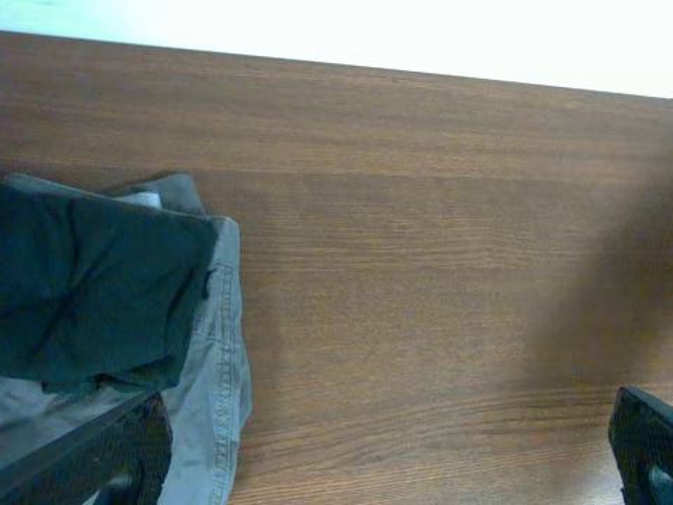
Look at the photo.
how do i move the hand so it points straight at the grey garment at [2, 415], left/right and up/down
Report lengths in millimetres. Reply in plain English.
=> The horizontal and vertical correction to target the grey garment at [2, 415] is 249 millimeters left and 147 millimeters down.
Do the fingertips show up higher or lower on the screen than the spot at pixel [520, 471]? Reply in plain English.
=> The fingertips are higher in the frame.
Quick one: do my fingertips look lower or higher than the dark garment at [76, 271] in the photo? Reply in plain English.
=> The fingertips are lower in the photo.
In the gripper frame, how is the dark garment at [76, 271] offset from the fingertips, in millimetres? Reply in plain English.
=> The fingertips will meet the dark garment at [76, 271] after a gripper-frame move of 208 millimeters left, 69 millimeters down and 190 millimeters forward.
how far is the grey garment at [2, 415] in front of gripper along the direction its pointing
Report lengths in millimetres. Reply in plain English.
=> Only counting the approach direction, the grey garment at [2, 415] is forward of the fingertip plane by 141 millimeters.
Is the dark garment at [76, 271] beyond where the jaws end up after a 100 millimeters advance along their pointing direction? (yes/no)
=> yes
